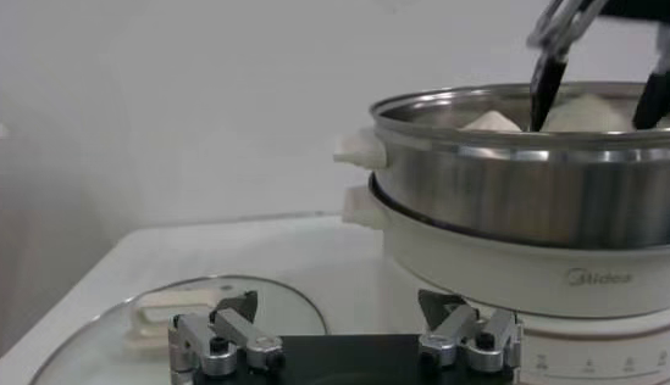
[request] What is the distance between the camera and the point at [581, 378]? No need to be exact. Tell me briefly.
[reply] Looks like 11 inches.
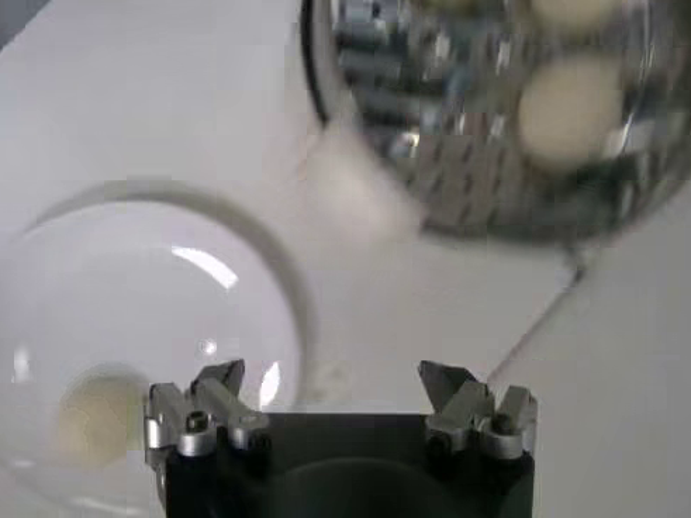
[request] What is the distance between the camera and the point at [565, 407]? No need to be exact. Tell me briefly.
[reply] Looks like 23 inches.
